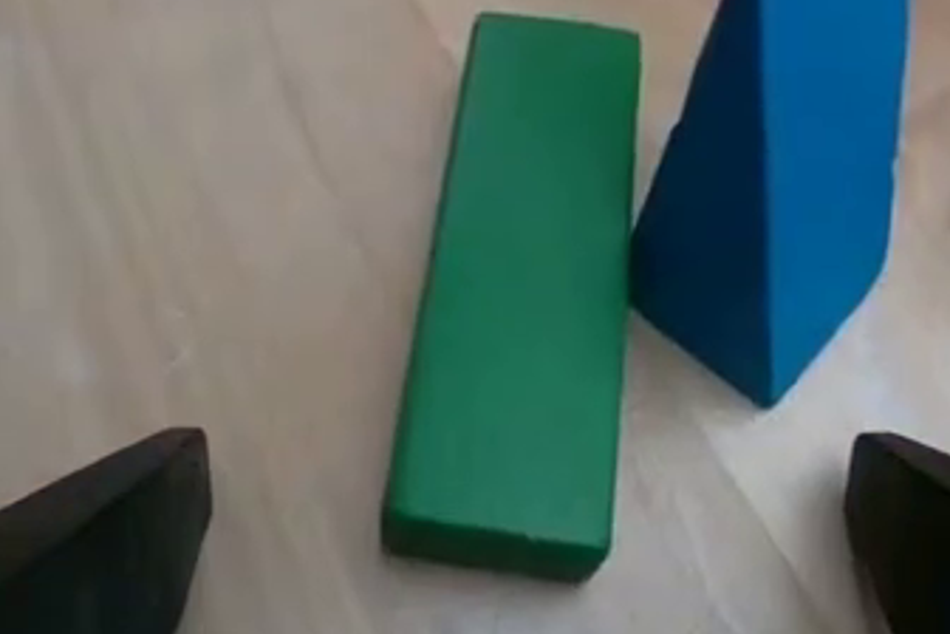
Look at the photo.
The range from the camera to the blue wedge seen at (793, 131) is 9.2 cm.
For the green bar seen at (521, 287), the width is 2.3 cm.
